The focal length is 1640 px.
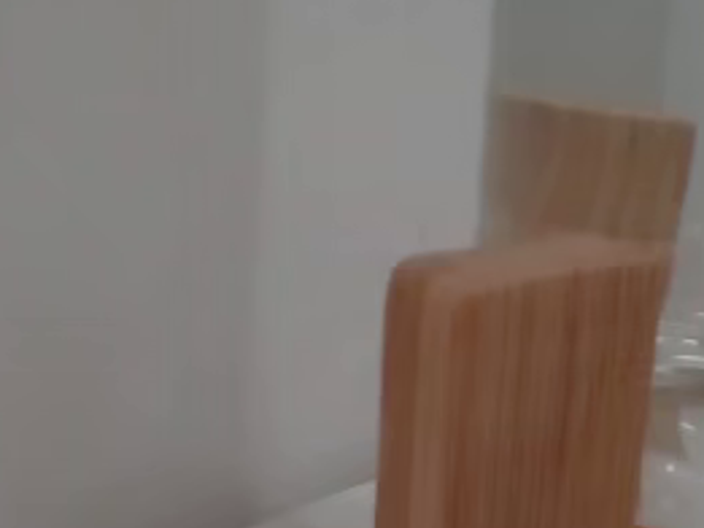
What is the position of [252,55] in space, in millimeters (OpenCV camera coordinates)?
(-25, -52, 420)

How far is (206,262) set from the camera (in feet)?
1.398

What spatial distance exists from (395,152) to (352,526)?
0.106 m

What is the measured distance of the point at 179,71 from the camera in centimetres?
40.4

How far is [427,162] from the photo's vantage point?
47.9 cm

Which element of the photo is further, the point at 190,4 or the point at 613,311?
the point at 190,4

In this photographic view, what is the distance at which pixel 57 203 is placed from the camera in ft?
1.268

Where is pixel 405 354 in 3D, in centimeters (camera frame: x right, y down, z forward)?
(0.6, 1.0, 18.1)

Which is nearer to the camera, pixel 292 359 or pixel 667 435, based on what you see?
pixel 667 435

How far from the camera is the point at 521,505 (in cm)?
18.8

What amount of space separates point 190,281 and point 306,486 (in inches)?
3.28

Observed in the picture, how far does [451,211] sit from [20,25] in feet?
0.543

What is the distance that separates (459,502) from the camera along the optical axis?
0.601ft

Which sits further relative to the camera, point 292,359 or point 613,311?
point 292,359

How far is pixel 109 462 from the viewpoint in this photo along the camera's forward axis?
1.367 ft

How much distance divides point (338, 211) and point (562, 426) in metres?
0.273

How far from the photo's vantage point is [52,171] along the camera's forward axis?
383mm

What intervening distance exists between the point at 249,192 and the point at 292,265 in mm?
28

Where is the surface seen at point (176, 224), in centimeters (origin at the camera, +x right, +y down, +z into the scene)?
(-4.3, -1.0, 41.6)

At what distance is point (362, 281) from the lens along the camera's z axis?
472 millimetres

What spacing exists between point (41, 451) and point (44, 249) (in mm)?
50
